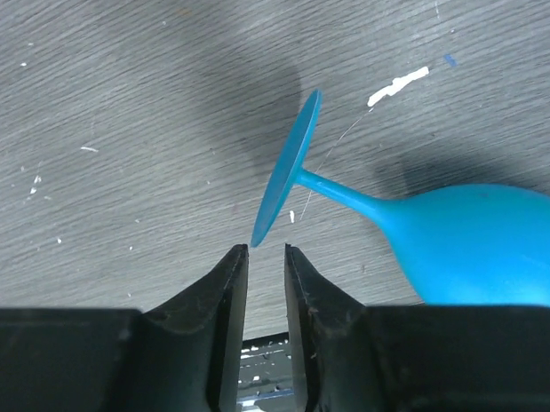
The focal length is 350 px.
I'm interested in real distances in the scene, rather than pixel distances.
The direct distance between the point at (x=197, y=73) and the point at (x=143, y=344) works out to 15.8 centimetres.
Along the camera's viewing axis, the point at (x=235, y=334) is 11.5 centimetres out.
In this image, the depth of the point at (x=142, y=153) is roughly 19.7 centimetres.
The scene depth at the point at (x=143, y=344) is 4.3 centimetres.
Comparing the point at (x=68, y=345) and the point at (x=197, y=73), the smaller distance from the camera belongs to the point at (x=68, y=345).
